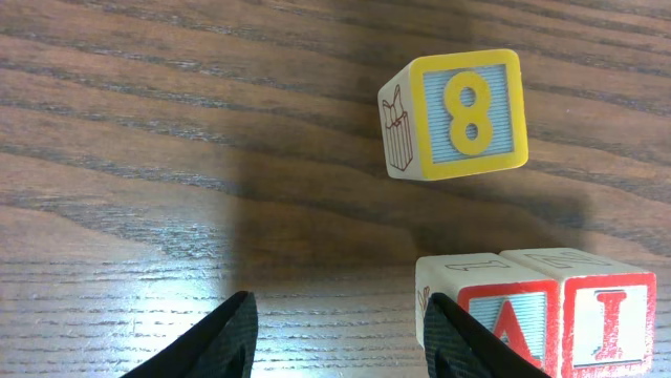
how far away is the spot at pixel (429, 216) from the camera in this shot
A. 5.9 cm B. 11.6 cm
B.
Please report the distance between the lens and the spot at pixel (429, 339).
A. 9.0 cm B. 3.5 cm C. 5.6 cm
A.
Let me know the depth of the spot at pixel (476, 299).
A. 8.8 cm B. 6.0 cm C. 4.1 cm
A.
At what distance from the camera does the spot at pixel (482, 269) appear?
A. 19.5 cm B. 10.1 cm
B.
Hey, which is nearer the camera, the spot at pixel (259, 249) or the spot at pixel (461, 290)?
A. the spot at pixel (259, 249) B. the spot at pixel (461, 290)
B.
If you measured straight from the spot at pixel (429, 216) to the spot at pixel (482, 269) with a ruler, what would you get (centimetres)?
2.4 cm.
